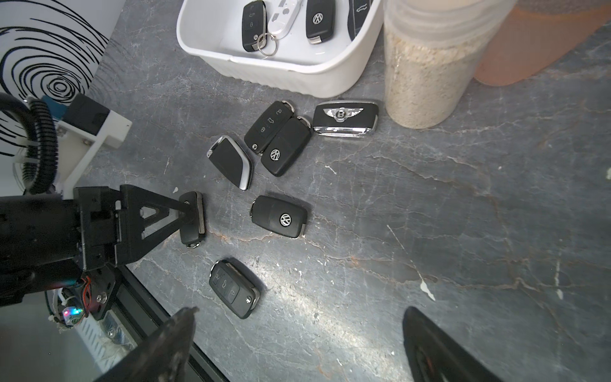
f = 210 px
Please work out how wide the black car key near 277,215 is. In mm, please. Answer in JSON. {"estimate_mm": 33}
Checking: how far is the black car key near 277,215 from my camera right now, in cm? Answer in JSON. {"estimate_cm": 23.0}
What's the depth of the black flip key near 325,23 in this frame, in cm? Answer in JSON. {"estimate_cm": 24.5}
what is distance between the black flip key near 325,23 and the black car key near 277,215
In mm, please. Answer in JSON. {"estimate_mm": 211}
